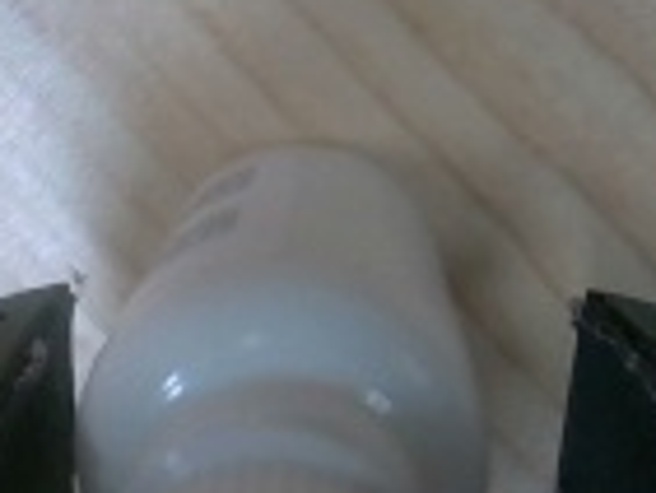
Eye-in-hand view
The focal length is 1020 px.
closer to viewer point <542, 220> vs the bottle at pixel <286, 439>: the bottle at pixel <286, 439>
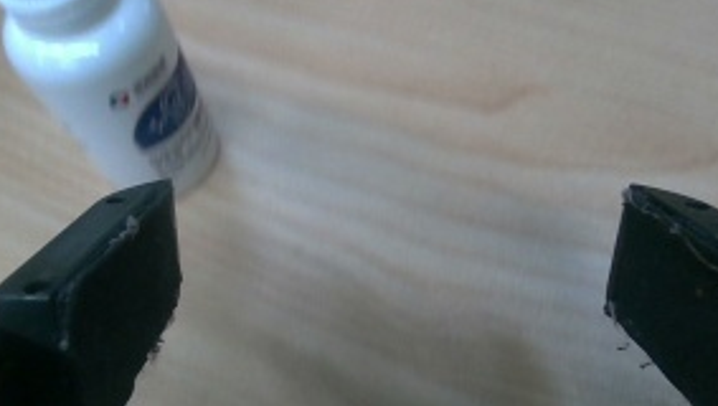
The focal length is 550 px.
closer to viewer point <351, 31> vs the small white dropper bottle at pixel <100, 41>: the small white dropper bottle at pixel <100, 41>
